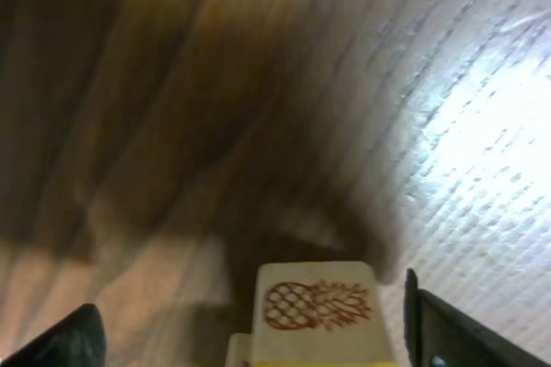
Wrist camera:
Query: Check the distance from my fingertips to the cube @ <324, 362>. In inches, please.
Result: 1
